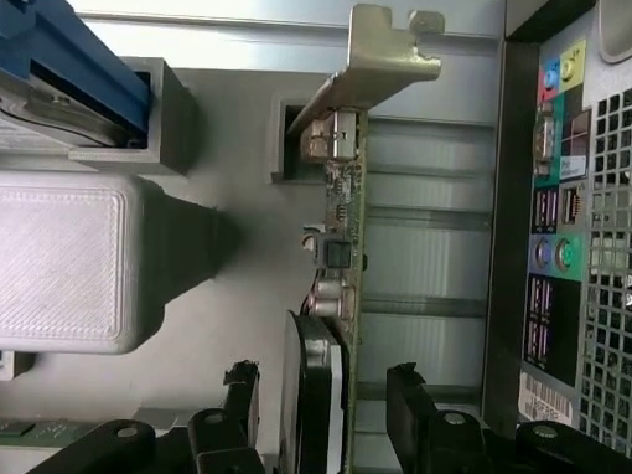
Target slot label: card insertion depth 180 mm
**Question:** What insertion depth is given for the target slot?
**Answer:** 180 mm

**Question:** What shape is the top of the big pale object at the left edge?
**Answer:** A rectangle with rounded corners

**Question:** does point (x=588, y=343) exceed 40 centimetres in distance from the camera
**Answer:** no

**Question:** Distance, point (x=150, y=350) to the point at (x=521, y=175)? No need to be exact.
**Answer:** approx. 18 centimetres

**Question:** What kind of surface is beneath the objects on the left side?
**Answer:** A plain grey surface

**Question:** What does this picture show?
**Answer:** A black robot gripper is over an upright computer expansion card with a metal bracket, with grey fixtures on the left and a computer's rear ports on the right.

